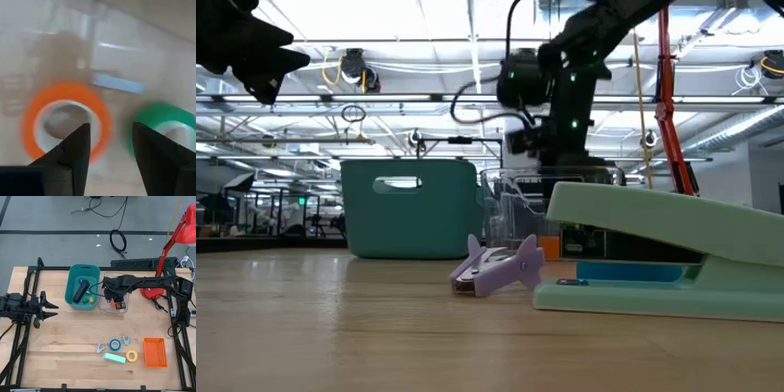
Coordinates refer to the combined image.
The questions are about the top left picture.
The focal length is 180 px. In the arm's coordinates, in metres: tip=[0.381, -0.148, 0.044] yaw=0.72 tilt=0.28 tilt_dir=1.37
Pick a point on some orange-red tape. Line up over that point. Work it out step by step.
Orange-red tape: pixel (67, 122)
Spot straight below the gripper: (96, 112)
Offset right in the image ≈ -0.024 m
Offset up in the image ≈ -0.011 m
Image right, in the arm's axes = (cos(yaw), sin(yaw)) = (cos(0.72), sin(0.72)) = (0.752, 0.659)
Image up, in the arm's axes = (-sin(yaw), cos(yaw)) = (-0.659, 0.752)
Move = offset right * image right + offset up * image up = -0.024 * (0.752, 0.659) + (-0.011) * (-0.659, 0.752) = (-0.011, -0.024) m
Goal = tip + move = (0.381, -0.148) + (-0.011, -0.024) = (0.370, -0.172) m
Length of the move = sqrt((-0.011)^2 + (-0.024)^2) = 0.026 m
Already lined up (within 0.02 m)? 0.026 >= 0.02, so no
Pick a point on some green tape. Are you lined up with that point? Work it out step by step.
Green tape: pixel (166, 126)
Spot straight below the gripper: (96, 112)
Offset right in the image ≈ 0.057 m
Offset up in the image ≈ -0.013 m
Image right, in the arm's axes = (cos(yaw), sin(yaw)) = (cos(0.72), sin(0.72)) = (0.752, 0.659)
Image up, in the arm's axes = (-sin(yaw), cos(yaw)) = (-0.659, 0.752)
Move = offset right * image right + offset up * image up = 0.057 * (0.752, 0.659) + (-0.013) * (-0.659, 0.752) = (0.051, 0.028) m
Goal = tip + move = (0.381, -0.148) + (0.051, 0.028) = (0.432, -0.120) m
Length of the move = sqrt(0.051^2 + 0.028^2) = 0.058 m
Lined up (within 0.02 m)? 0.058 >= 0.02, so no
